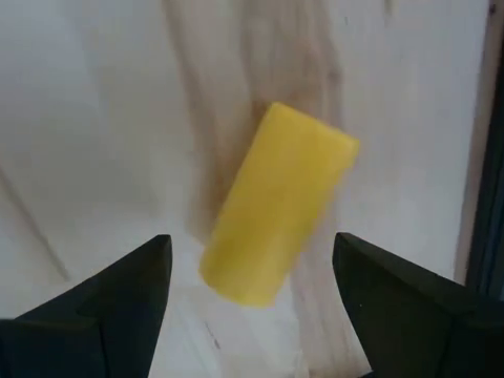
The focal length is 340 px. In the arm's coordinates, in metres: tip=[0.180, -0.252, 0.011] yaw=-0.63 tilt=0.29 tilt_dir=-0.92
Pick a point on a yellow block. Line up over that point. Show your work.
Yellow block: at (279, 200)
Where the gripper would land: (254, 249)
Error right in the image ≈ 0.006 m
Error up in the image ≈ 0.019 m
Image right, in the arm's axes = (cos(yaw), sin(yaw)) = (cos(-0.63), sin(-0.63)) = (0.808, -0.589)
Image up, in the arm's axes = (-sin(yaw), cos(yaw)) = (0.589, 0.808)
Move = error right × image right + error up × image up = 0.006 × (0.808, -0.589) + 0.019 × (0.589, 0.808) = (0.016, 0.012) m
Target = tip + move = (0.180, -0.252) + (0.016, 0.012) = (0.196, -0.240) m
Length of the move = √(0.016² + 0.012²) = 0.02000 m
Lined up to begin with (within 0.02 m)? 0.02000 ≥ 0.02, so no
